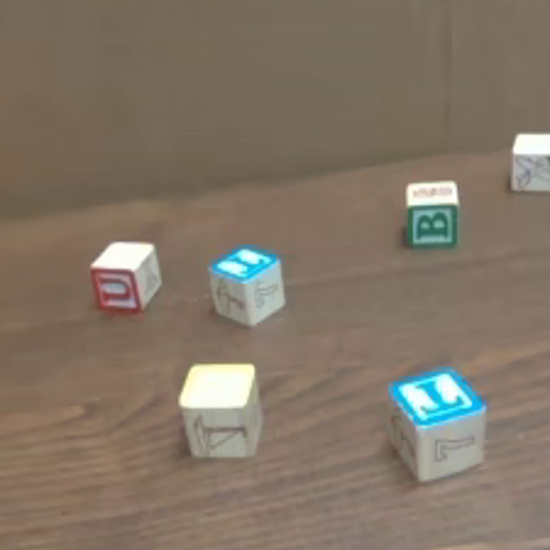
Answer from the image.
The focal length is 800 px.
The pale cube near 221,399 is roughly three centimetres across.
For the butterfly cube near 248,272, the width is four centimetres.
The vector from the green-faced cube near 431,196 to the butterfly cube near 248,272 has a length of thirteen centimetres.
